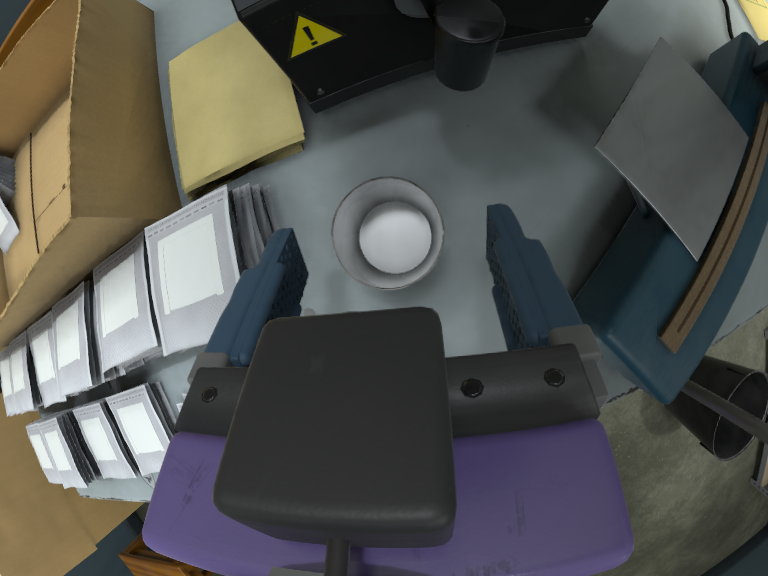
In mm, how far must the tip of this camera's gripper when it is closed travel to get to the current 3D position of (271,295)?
62

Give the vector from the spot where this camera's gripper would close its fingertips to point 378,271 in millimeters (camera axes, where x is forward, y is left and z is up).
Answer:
(83, 7, -10)

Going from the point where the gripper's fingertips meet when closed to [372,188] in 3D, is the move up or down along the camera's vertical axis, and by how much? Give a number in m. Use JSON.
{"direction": "up", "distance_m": 0.037}

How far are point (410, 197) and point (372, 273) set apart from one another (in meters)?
0.06

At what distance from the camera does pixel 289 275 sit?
0.14 m

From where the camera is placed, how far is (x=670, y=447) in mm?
936

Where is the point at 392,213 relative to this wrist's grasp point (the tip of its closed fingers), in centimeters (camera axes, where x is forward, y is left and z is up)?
(7.9, -0.2, 3.0)

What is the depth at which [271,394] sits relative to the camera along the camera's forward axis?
4.7 cm

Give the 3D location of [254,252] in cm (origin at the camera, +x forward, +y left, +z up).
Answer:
(21.1, 8.3, 2.3)

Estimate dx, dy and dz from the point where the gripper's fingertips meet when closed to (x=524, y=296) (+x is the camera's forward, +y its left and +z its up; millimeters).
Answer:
(-58, -38, -24)

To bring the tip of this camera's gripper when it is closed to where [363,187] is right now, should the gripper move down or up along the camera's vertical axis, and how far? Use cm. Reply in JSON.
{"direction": "up", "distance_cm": 3.5}

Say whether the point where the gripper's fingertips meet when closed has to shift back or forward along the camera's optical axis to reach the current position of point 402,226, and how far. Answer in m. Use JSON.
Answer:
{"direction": "forward", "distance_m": 0.080}

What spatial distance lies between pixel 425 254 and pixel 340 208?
7.4 centimetres

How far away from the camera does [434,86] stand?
0.735ft

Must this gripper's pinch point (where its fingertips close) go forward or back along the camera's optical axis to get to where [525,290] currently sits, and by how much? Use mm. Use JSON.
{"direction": "back", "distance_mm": 57}

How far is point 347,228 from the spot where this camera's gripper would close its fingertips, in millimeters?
66

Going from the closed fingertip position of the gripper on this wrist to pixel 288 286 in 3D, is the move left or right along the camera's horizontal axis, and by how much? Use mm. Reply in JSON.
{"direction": "left", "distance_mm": 43}

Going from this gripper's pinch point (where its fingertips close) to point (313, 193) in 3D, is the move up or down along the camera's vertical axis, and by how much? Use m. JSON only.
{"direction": "up", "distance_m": 0.047}

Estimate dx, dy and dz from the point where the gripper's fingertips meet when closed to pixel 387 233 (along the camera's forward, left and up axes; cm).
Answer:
(8.1, 0.1, 1.6)
